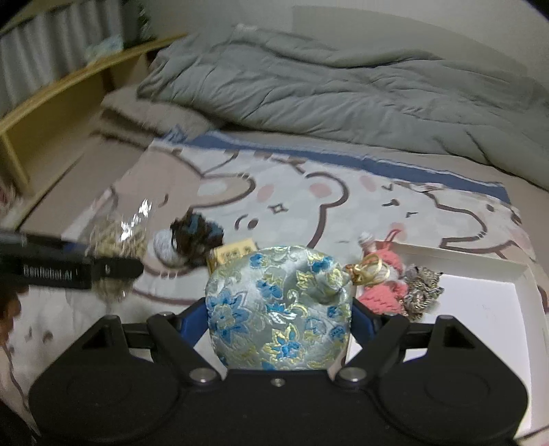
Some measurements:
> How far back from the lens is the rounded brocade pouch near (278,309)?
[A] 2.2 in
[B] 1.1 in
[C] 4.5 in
C
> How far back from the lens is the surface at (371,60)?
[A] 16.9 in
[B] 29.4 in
B
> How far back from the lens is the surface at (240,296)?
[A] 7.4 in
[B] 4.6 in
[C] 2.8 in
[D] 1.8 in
B
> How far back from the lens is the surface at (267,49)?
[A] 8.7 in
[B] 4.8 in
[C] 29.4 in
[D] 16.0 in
C
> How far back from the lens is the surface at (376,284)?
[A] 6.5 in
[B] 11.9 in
B
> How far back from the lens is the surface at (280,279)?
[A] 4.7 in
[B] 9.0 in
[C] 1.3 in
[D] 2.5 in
A
